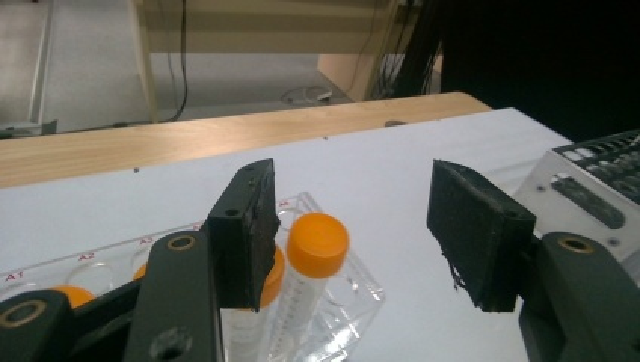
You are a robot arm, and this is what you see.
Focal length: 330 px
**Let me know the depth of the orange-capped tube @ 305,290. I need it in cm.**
10.7

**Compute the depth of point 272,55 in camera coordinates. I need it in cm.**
240.2

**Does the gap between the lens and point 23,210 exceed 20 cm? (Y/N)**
Y

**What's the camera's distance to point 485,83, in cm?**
125.7

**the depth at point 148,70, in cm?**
135.5

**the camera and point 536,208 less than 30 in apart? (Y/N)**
Y

